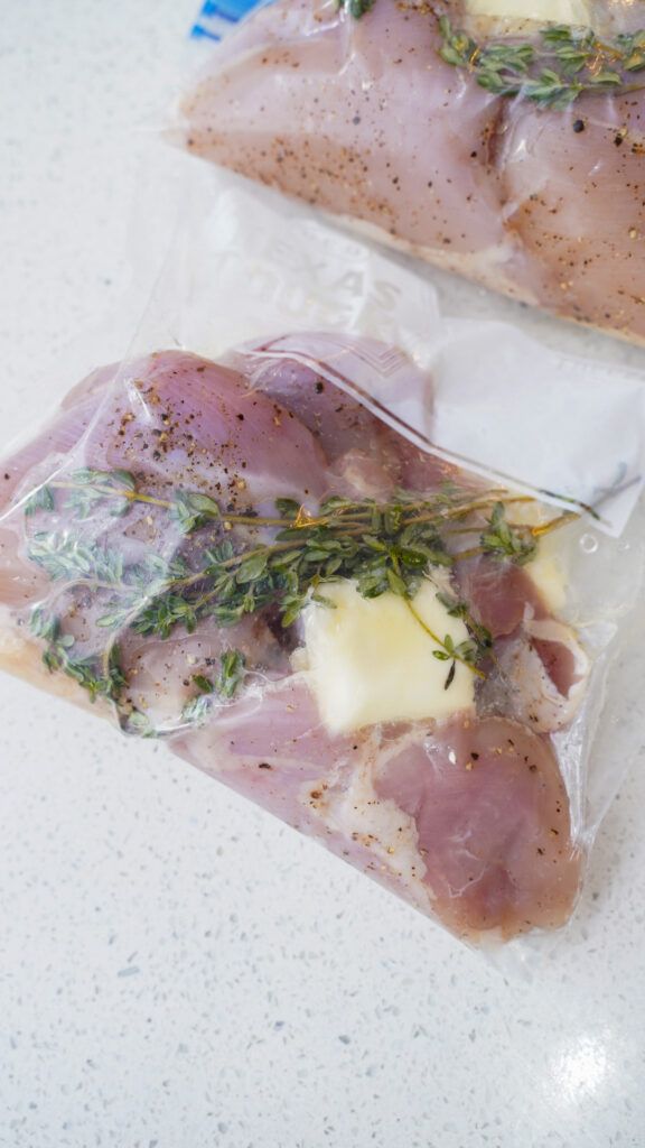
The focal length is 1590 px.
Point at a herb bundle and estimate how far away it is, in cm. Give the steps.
Location: (243, 570)
Endpoints: (33, 616), (564, 515)
Size in the image = sqrt((564 - 33)^2 + (616 - 515)^2) = 541 px
Physical size ≈ 12.5 cm
Distance from the camera = focal length * physical size / size in the image = 1590 * 12.5 / 541 = 36.7 cm
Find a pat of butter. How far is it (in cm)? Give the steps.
Location: (382, 658)
Endpoints: (305, 639), (474, 679)
Size in the image = sqrt((474 - 305)^2 + (679 - 639)^2) = 174 px
Physical size ≈ 4.0 cm
Distance from the camera = focal length * physical size / size in the image = 1590 * 4.0 / 174 = 36.6 cm
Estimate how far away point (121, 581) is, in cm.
36.8
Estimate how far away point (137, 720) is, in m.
0.383
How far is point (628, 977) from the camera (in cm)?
41.9
